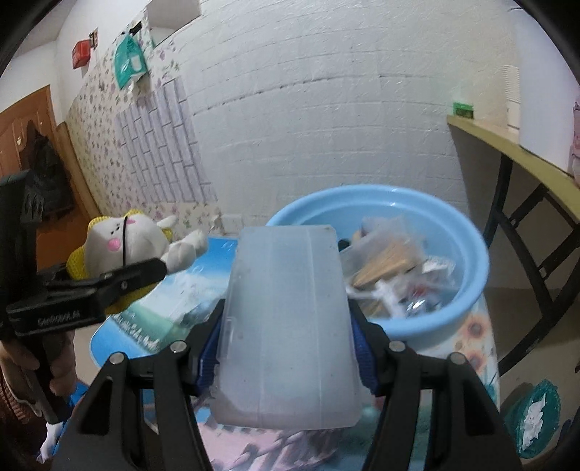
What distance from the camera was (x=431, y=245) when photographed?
0.842 ft

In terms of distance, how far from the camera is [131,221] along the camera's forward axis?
14.7 cm

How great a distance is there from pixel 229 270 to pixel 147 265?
0.232m

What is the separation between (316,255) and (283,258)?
0.018 m

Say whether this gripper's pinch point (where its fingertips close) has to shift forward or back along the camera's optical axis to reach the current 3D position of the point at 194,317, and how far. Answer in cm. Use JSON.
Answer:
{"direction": "forward", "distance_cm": 15.7}

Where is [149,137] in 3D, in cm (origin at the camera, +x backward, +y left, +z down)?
(-83.9, 67.0, -52.0)

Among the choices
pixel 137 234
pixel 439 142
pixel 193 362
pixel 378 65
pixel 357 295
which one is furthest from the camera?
pixel 439 142

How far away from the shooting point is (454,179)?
1.724 ft

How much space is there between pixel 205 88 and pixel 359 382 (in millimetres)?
889

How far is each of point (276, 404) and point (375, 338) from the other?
0.158 feet

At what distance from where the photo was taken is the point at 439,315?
0.400 feet

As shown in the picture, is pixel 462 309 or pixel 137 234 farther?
pixel 137 234

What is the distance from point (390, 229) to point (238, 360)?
0.214 metres

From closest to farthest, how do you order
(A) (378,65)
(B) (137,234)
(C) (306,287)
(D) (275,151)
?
(C) (306,287) → (B) (137,234) → (A) (378,65) → (D) (275,151)

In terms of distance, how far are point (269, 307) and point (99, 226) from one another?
15.4 cm

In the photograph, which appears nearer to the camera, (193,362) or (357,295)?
(193,362)

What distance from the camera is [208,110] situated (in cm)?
67.6

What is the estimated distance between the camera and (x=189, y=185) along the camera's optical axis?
943mm

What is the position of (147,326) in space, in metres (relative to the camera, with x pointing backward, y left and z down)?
(-0.278, 0.218, 0.126)

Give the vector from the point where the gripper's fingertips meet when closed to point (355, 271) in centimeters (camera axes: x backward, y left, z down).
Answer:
(-10.6, -7.2, -0.7)

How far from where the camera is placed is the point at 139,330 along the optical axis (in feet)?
0.892

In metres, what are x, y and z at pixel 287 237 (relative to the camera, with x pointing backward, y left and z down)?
(-0.132, 0.000, -0.004)

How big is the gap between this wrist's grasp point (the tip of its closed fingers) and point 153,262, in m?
0.100

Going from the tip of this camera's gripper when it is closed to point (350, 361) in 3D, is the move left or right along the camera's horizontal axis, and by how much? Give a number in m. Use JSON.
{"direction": "right", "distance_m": 0.026}

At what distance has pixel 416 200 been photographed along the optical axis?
277 mm

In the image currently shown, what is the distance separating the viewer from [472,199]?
1.725 feet

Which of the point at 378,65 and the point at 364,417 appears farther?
the point at 378,65
